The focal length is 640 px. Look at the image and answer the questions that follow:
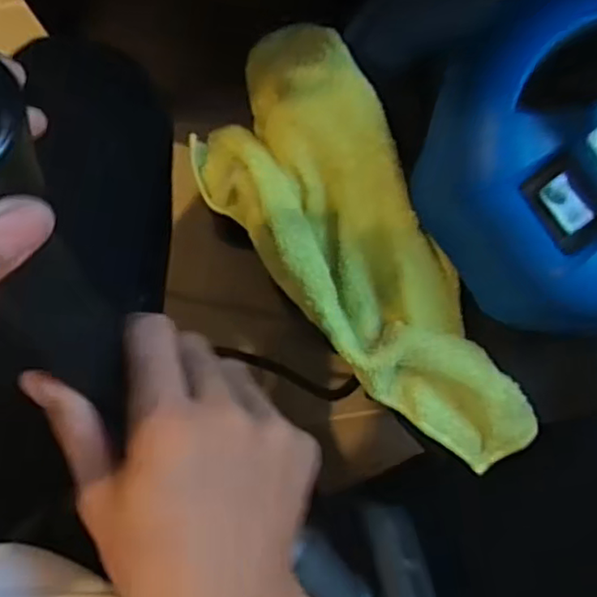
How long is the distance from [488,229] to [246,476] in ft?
0.559

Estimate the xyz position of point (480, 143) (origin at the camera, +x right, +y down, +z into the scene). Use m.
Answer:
(0.089, -0.076, 0.314)

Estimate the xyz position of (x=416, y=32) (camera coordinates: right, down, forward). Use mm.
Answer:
(65, -146, 352)

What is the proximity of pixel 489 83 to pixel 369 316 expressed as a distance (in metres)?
0.139

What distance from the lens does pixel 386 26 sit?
36.9 centimetres

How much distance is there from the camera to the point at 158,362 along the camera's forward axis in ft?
0.857

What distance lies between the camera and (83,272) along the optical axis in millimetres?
454

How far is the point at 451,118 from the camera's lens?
32.9 centimetres

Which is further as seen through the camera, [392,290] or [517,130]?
[392,290]

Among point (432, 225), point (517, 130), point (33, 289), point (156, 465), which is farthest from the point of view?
point (33, 289)

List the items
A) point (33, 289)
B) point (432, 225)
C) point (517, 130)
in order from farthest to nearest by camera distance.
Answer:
1. point (33, 289)
2. point (432, 225)
3. point (517, 130)

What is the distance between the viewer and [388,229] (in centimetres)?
35.5

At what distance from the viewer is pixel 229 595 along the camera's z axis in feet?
0.830

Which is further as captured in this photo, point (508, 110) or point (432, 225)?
point (432, 225)

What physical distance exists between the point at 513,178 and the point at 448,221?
0.152ft

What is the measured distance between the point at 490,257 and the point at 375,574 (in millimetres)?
181

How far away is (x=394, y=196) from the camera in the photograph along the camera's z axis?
35.1 centimetres

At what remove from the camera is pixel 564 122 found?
30.3 centimetres

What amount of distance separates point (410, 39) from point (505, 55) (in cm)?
6.1

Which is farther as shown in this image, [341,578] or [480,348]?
[480,348]

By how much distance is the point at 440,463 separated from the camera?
420 millimetres

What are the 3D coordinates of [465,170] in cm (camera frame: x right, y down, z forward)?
(8.4, -6.4, 32.1)

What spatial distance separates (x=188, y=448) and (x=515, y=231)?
0.184 m
